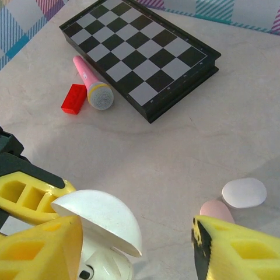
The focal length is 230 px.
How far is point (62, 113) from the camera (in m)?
0.49
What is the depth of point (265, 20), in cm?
47.9
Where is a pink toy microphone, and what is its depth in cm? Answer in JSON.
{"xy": [91, 87], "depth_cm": 44.2}
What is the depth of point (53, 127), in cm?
48.2
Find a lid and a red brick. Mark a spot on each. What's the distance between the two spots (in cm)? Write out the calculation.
Lid: at (103, 218), depth ≈ 9.5 cm
Red brick: at (72, 99), depth ≈ 47.5 cm
Offset in the image plane ≈ 16.3 cm
Depth offset = 47.5 - 9.5 = 38.0 cm
Straight-line distance = √(offset in the image plane² + depth offset²) = √(16.3² + 38.0²) = 41.3 cm
